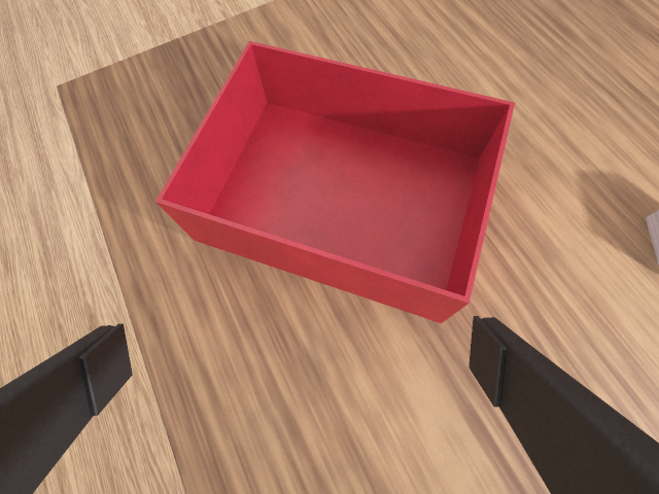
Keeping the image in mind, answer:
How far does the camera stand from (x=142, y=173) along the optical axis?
306 millimetres

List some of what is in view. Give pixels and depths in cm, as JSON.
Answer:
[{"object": "bin", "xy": [345, 177], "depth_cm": 29.3}]

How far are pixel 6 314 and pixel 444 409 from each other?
1.468 m

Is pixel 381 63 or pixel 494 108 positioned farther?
pixel 381 63

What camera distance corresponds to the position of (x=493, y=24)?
350mm

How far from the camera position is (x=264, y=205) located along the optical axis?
0.941ft

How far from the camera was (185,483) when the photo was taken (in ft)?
0.733

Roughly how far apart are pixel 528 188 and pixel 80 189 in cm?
150.9

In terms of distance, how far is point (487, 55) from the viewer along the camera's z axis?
13.25 inches

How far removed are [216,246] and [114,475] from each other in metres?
1.087

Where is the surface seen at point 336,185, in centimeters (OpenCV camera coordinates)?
(0.5, -4.8, 29.0)

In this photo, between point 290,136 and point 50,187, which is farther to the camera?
point 50,187

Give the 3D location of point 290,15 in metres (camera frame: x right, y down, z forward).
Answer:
(-0.038, -0.228, 0.366)

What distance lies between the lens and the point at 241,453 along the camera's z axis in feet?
0.748

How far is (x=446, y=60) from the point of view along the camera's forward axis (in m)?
0.337

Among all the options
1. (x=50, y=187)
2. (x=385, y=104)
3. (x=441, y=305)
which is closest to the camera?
(x=441, y=305)

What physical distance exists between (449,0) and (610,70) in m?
0.160

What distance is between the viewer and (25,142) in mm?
1440
